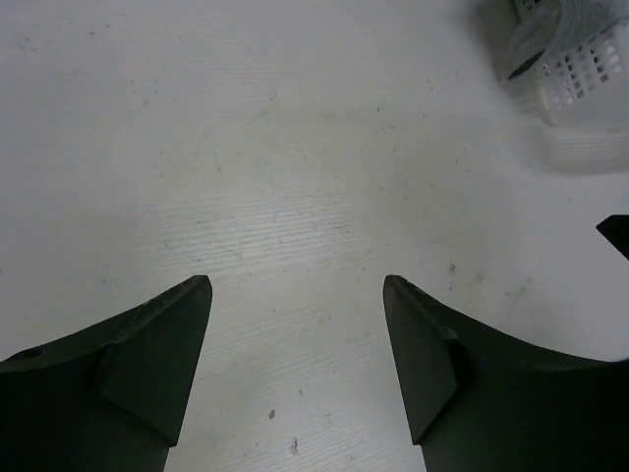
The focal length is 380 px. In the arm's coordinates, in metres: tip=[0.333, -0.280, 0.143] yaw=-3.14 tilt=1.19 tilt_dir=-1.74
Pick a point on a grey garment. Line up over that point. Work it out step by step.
Grey garment: pixel (557, 25)
Spot straight below the gripper: (227, 312)
Offset right in the image ~ 0.287 m
Offset up in the image ~ 0.279 m
Image right, in the arm's axes = (cos(yaw), sin(yaw)) = (cos(-3.14), sin(-3.14)) = (-1.000, -0.002)
Image up, in the arm's axes = (-sin(yaw), cos(yaw)) = (0.002, -1.000)
Move = offset right * image right + offset up * image up = 0.287 * (-1.000, -0.002) + 0.279 * (0.002, -1.000) = (-0.286, -0.280) m
Goal = tip + move = (0.333, -0.280) + (-0.286, -0.280) = (0.047, -0.560) m
Length of the move = sqrt((-0.286)**2 + (-0.280)**2) = 0.400 m
Lined up before the move (within 0.02 m)? 0.400 >= 0.02, so no
